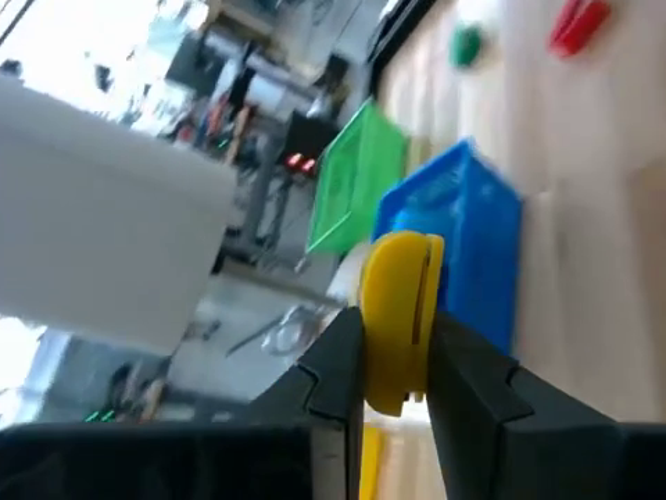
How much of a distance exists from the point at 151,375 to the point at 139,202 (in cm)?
305.1

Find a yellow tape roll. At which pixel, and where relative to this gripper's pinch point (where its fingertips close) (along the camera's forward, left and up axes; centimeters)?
[400,318], offset (-1.6, 0.4, 0.6)

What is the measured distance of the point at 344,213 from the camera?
0.55m

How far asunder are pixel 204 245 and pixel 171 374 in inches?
120.78

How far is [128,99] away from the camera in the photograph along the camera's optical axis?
10.898 feet

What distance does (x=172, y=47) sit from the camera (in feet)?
11.10

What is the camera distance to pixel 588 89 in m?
0.28

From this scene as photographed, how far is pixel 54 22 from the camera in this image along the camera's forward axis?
10.485 ft

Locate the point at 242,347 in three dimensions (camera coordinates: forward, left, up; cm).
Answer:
(331.6, 65.5, -71.4)

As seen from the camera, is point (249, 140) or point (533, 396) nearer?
point (533, 396)

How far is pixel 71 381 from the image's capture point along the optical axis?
9.619 ft

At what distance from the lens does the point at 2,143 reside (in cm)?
27.2

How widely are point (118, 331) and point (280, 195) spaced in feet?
10.40

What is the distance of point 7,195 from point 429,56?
468mm

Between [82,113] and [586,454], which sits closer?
[586,454]

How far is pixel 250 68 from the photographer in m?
3.44

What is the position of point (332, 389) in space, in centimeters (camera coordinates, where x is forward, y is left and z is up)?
(6.6, 0.0, -2.0)

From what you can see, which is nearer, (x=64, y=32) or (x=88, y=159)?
(x=88, y=159)
